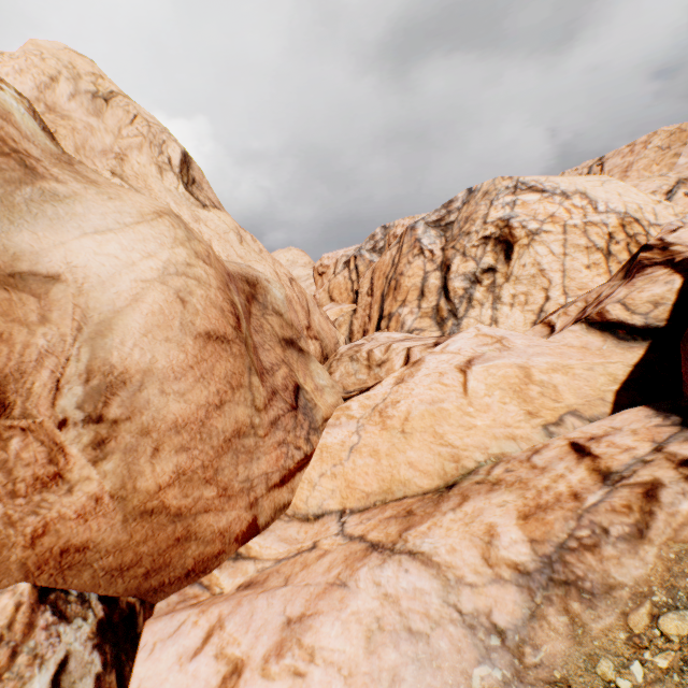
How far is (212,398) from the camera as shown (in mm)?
6262

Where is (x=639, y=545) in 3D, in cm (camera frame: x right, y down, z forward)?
(340, 232, 396)

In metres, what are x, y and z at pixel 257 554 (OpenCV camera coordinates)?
(-1.76, 4.28, 7.01)

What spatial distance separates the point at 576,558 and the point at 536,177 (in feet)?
73.4

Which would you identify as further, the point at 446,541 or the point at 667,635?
the point at 446,541

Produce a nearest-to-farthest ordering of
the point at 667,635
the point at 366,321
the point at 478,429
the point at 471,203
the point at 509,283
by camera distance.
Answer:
1. the point at 667,635
2. the point at 478,429
3. the point at 509,283
4. the point at 471,203
5. the point at 366,321

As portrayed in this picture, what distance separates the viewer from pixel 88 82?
41.1 ft

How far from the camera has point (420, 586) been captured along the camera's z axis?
4883 millimetres

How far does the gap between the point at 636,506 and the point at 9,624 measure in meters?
7.68

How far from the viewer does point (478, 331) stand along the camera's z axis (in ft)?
34.2

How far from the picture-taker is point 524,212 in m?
19.6

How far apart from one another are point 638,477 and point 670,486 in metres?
0.40

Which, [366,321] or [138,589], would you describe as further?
[366,321]

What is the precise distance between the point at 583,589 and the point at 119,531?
6308mm

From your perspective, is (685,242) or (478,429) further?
(685,242)

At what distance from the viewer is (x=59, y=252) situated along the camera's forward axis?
18.2ft

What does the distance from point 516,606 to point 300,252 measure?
61.9 m

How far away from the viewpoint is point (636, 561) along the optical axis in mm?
3934

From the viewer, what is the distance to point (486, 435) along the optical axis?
7.58 m

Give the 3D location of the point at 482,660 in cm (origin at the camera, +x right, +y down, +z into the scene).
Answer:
(165, 378, 411)

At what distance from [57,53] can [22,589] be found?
17049 millimetres

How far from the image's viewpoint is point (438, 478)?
7.33 metres

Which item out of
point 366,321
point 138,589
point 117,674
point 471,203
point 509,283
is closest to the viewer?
point 117,674
